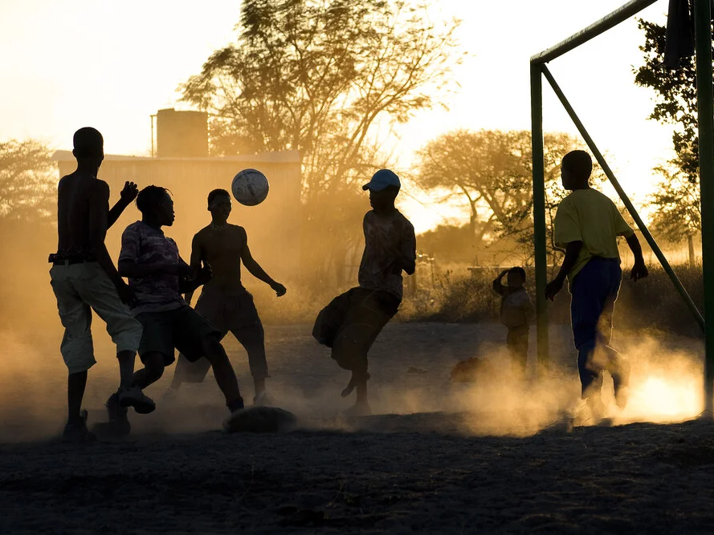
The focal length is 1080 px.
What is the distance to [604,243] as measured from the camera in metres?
6.44

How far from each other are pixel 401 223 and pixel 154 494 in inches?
129

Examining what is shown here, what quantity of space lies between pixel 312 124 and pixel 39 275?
30.8ft

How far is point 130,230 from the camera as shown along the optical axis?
6405 millimetres

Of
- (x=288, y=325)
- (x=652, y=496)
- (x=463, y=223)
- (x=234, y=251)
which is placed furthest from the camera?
(x=463, y=223)

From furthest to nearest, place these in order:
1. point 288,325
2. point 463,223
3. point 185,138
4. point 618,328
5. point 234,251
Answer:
1. point 463,223
2. point 185,138
3. point 288,325
4. point 618,328
5. point 234,251

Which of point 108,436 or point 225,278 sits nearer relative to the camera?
point 108,436

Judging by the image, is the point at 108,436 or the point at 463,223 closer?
the point at 108,436

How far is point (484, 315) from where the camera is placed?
1604 centimetres

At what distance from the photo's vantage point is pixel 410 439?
18.1ft

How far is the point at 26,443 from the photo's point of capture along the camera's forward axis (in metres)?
6.05

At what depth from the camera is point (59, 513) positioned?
404 centimetres

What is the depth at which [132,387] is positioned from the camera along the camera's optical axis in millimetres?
5906

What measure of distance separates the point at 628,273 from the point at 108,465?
14849 mm

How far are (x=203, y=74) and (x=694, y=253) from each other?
51.6 feet

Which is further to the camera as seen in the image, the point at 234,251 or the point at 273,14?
the point at 273,14

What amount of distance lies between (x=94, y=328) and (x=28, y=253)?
9.79 meters

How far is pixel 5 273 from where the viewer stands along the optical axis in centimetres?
2448

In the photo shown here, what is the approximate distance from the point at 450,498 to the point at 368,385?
609 cm

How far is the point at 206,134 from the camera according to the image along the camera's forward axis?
95.1ft

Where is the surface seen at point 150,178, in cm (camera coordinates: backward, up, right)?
(-2650, 219, -506)

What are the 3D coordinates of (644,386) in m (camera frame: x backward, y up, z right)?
(-8.20, -0.90, 2.17)

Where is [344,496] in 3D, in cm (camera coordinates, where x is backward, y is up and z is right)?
(-413, -87, -5)
